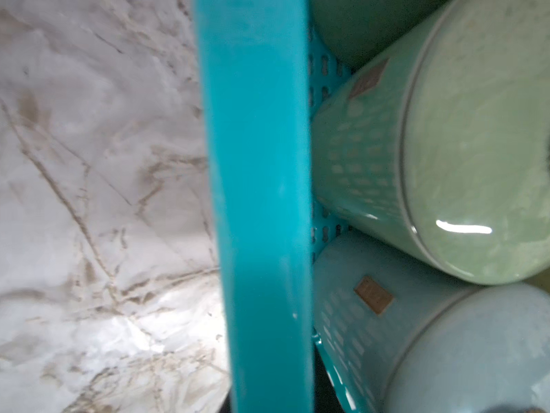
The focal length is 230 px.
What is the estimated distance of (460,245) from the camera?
0.199ft

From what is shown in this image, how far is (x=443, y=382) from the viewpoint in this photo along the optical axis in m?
0.062

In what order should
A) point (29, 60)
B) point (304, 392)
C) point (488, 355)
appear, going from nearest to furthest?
point (304, 392)
point (488, 355)
point (29, 60)

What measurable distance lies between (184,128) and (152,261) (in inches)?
2.85

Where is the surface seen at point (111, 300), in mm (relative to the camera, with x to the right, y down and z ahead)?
(-94, 51, 135)

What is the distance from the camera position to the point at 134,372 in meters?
0.144

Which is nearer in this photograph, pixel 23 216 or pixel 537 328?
pixel 537 328

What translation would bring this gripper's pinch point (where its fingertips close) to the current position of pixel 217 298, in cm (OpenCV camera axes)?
(-3.9, 0.1, 5.2)

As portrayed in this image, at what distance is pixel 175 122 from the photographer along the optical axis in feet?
0.411

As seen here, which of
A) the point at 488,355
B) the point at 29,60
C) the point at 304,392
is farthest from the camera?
the point at 29,60

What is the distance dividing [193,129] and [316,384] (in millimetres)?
120

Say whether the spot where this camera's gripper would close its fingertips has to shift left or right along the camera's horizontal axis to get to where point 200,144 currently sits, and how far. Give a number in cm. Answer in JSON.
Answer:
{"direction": "left", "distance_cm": 4.4}

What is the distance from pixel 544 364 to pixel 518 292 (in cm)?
2.0

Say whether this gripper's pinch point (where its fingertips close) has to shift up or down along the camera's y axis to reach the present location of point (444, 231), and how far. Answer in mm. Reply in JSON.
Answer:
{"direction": "up", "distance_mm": 47}

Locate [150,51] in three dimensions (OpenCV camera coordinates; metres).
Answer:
(-0.061, -0.071, 0.118)

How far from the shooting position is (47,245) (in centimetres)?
12.5

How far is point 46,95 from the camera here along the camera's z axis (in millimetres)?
114

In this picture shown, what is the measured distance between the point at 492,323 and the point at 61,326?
0.199 metres

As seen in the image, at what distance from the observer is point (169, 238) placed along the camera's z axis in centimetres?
13.4

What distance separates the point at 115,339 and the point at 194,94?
0.460ft

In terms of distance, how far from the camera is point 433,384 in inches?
2.46

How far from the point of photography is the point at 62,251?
0.414 ft

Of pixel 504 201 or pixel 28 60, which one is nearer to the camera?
pixel 504 201

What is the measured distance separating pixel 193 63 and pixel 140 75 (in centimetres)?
2.6

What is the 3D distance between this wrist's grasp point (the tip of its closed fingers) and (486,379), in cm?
6.5

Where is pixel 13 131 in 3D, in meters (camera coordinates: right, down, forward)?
(-0.123, -0.033, 0.115)

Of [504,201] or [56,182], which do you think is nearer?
[504,201]
